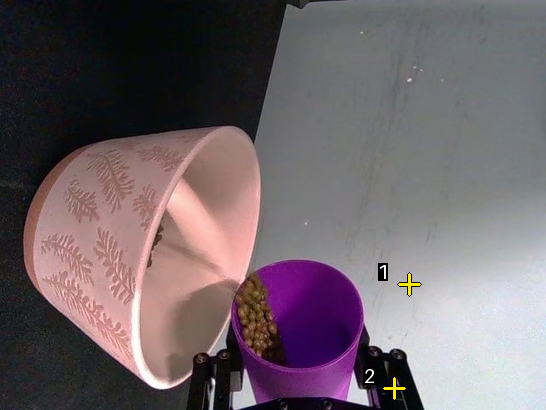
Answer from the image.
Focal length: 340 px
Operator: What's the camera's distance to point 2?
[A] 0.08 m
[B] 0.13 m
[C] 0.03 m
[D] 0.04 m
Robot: B
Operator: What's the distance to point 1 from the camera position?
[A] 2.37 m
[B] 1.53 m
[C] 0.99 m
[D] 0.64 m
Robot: D
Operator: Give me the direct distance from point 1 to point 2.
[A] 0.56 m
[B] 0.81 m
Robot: A
